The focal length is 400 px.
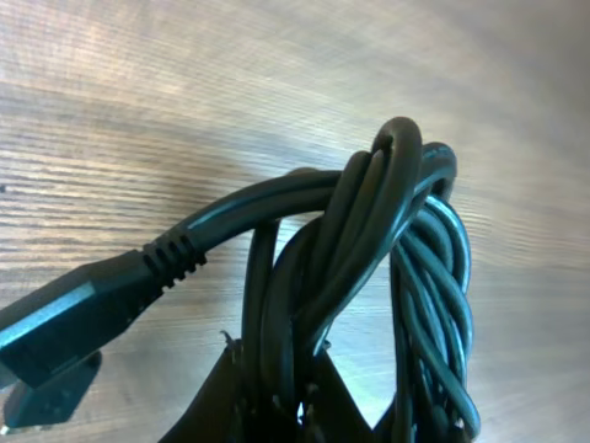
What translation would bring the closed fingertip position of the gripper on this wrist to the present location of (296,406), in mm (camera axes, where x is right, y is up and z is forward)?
(6, -3, -16)

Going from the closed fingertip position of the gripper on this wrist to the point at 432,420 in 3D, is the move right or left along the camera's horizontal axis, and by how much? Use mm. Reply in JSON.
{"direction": "right", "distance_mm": 51}

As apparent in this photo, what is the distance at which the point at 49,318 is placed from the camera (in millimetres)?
79

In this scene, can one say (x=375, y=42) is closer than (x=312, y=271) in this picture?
No

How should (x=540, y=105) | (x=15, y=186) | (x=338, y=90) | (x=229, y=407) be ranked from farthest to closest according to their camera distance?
(x=540, y=105), (x=338, y=90), (x=15, y=186), (x=229, y=407)

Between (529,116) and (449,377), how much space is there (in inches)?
10.26

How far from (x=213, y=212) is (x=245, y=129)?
0.295ft

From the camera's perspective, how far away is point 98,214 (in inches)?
5.64

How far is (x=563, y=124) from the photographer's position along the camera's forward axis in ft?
1.153

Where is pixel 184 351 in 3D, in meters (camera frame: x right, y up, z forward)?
(-0.047, -0.056, 0.168)

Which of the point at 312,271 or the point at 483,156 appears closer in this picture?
the point at 312,271

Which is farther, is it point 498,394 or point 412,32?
point 498,394

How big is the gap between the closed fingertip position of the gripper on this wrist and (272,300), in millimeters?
19

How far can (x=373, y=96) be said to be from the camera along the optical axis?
21.8cm

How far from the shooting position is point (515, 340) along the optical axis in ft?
1.120

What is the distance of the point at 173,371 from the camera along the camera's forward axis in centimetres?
16.6

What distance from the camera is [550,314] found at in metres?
0.375

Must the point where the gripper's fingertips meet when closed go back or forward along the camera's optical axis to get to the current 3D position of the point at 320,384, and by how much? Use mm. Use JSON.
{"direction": "back", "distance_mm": 23}

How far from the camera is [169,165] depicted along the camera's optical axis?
0.513ft

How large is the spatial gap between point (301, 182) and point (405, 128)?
27 mm

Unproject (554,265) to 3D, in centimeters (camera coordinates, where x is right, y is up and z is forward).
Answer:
(23.5, -4.0, 36.9)

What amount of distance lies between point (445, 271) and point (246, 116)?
103 mm

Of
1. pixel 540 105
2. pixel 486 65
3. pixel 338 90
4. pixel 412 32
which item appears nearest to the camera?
pixel 338 90

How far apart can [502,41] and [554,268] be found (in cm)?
21.1

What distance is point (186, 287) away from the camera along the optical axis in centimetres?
16.6

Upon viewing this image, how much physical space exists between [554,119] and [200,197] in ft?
1.050

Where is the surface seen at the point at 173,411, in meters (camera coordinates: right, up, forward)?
(-0.052, -0.082, 0.168)
